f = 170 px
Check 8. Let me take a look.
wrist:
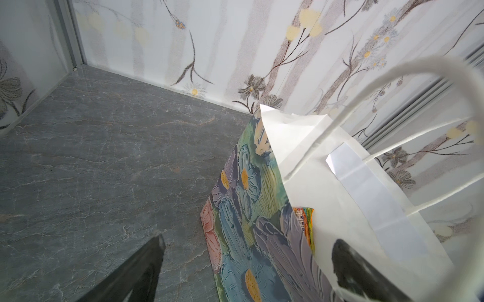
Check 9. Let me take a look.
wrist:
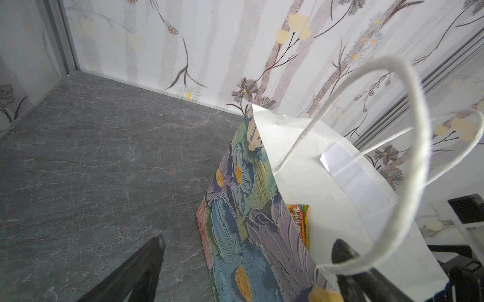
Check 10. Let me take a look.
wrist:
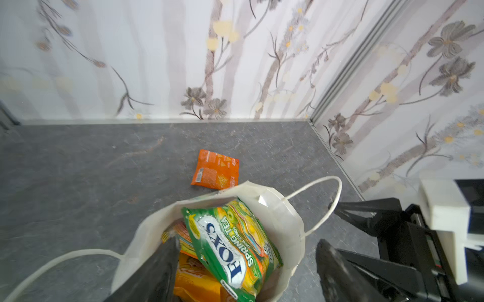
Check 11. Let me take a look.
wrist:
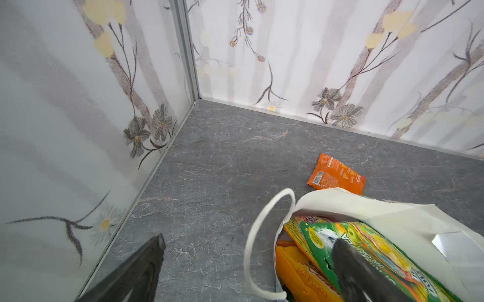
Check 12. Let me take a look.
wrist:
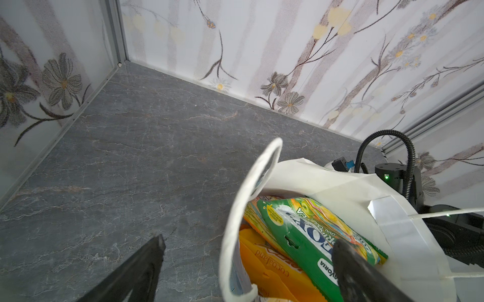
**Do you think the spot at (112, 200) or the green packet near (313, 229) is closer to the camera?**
the green packet near (313, 229)

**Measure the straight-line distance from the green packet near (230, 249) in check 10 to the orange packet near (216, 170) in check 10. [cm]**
34.4cm

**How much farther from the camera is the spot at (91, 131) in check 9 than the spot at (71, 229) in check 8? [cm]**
11.3cm

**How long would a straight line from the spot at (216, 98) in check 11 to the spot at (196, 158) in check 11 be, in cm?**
28.9cm

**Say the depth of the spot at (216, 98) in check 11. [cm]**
69.6cm

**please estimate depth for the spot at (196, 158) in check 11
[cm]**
51.2cm

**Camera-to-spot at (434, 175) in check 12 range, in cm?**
69.5cm

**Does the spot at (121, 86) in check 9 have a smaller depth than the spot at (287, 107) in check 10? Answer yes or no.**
yes

